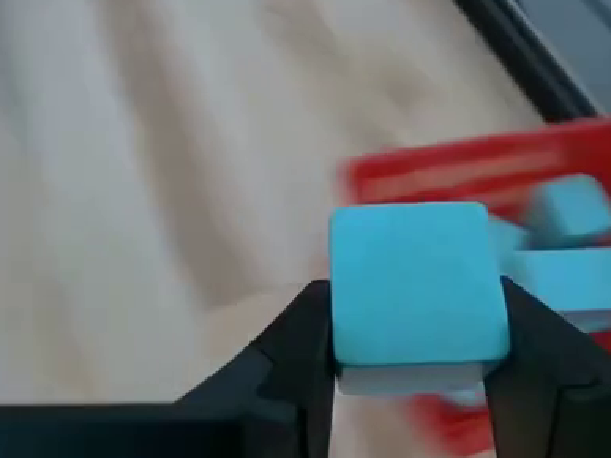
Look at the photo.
the spot at [259, 207] depth value: 25 cm
Euclidean the spot at [60, 258]–the light blue cube located at [414, 300]: 19 cm
front-most of the light blue cube located at [414, 300], the spot at [146, 35]: the light blue cube located at [414, 300]
nearer of the spot at [153, 125] and the spot at [60, 258]: the spot at [60, 258]
